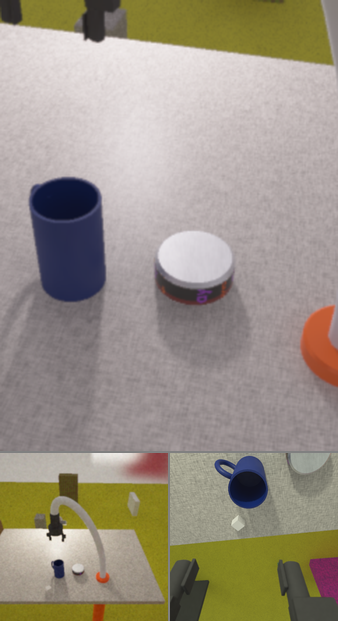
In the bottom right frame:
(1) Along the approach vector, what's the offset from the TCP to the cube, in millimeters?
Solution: ~251 mm
